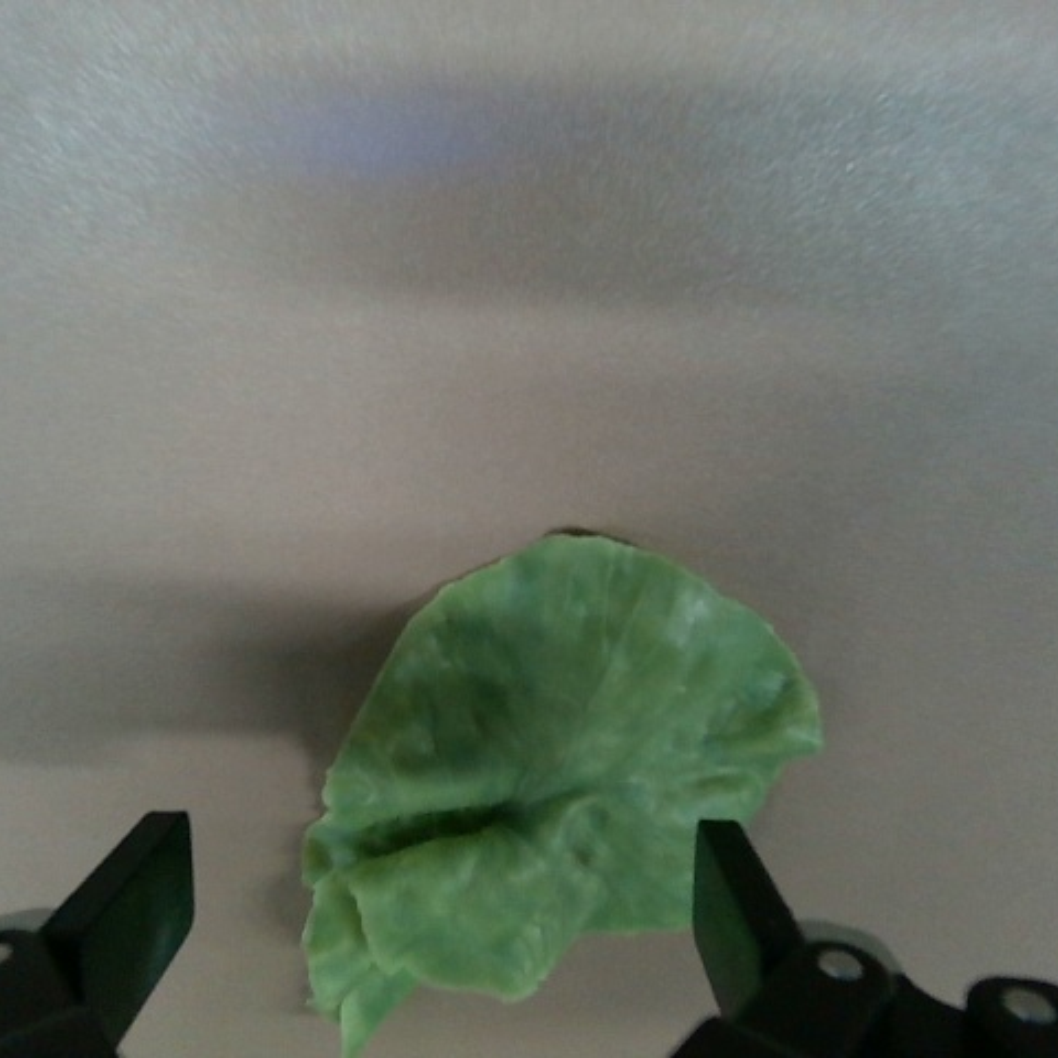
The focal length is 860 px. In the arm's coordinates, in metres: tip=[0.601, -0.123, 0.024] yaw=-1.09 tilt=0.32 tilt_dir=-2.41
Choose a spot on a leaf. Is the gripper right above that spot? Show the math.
Leaf: pixel (558, 750)
Where the gripper would land: (441, 783)
Offset right in the picture ≈ 0.026 m
Offset up in the picture ≈ 0.007 m
Picture right, in the arm's axes = (cos(yaw), sin(yaw)) = (cos(-1.09), sin(-1.09)) = (0.462, -0.887)
Picture up, in the arm's axes = (-sin(yaw), cos(yaw)) = (0.887, 0.462)
Move = offset right * picture right + offset up * picture up = 0.026 * (0.462, -0.887) + 0.007 * (0.887, 0.462) = (0.018, -0.020) m
Goal = tip + move = (0.601, -0.123) + (0.018, -0.020) = (0.619, -0.143) m
Distance to move = sqrt(0.018^2 + (-0.020)^2) = 0.027 m
Lined up (within 0.02 m)? 0.027 >= 0.02, so no
